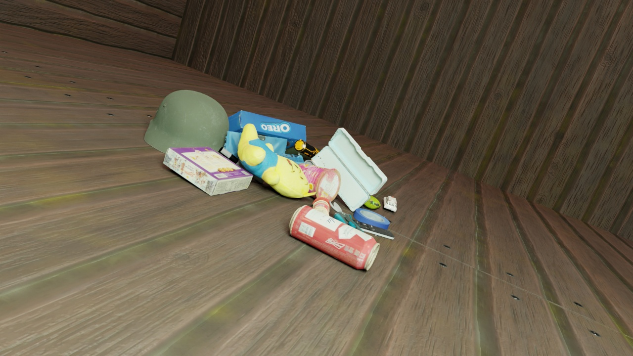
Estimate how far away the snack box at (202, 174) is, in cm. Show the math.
Endpoints: (172, 148), (238, 191)
True size ~ 17.9 cm
Size in the image = sqrt((238 - 172)**2 + (191 - 148)**2) = 79 px
Focal length ~ 450 px
Distance from the camera = focal length * true size / size in the image = 450 * 17.9 / 79 = 102.0 cm
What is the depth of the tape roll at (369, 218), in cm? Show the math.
Endpoints: (353, 212), (390, 223)
True size ~ 9.8 cm
Size in the image = sqrt((390 - 353)**2 + (223 - 212)**2) = 39 px
Distance from the camera = focal length * true size / size in the image = 450 * 9.8 / 39 = 113.1 cm
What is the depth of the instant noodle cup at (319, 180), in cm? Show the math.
Endpoints: (303, 174), (340, 174)
True size ~ 9.6 cm
Size in the image = 340 - 303 = 37 px
Distance from the camera = focal length * true size / size in the image = 450 * 9.6 / 37 = 116.8 cm
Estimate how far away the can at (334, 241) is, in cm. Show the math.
Endpoints: (292, 216), (375, 258)
True size ~ 17.7 cm
Size in the image = sqrt((375 - 292)**2 + (258 - 216)**2) = 93 px
Distance from the camera = focal length * true size / size in the image = 450 * 17.7 / 93 = 85.6 cm
